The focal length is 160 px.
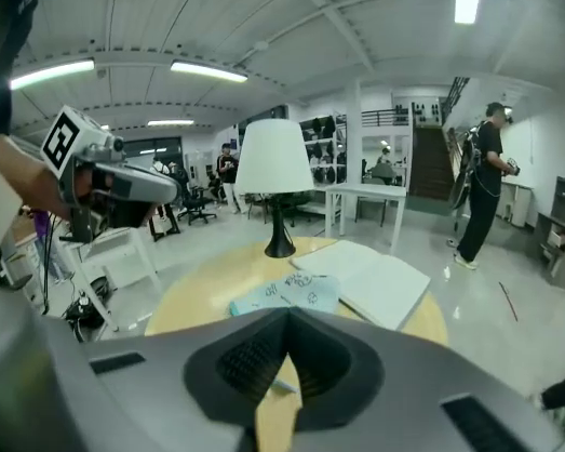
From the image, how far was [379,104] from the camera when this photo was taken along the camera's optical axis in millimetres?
3320

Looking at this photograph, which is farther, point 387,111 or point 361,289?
point 387,111

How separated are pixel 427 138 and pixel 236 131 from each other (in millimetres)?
5709

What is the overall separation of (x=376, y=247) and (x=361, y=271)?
187.6 cm

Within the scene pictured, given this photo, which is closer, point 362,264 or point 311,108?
point 362,264

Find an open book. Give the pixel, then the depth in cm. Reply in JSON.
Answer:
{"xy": [370, 281], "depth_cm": 32.8}

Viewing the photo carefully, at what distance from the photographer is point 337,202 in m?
2.952

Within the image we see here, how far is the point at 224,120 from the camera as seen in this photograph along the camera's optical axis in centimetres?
466.1

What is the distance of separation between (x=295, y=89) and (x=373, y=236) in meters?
3.455

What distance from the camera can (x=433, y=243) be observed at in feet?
5.913

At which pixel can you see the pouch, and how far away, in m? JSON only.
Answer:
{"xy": [287, 295], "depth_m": 0.261}

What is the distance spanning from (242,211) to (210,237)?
1211mm

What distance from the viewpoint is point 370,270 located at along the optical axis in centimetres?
36.4

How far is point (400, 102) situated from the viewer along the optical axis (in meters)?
3.056

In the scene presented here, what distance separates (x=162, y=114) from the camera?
10.782 feet

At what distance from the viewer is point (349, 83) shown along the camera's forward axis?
7.371 ft

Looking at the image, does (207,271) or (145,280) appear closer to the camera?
(207,271)

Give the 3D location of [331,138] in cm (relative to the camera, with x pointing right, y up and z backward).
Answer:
(78.3, 141.7, -240.3)

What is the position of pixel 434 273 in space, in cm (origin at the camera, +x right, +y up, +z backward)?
(161.0, -50.1, -130.3)
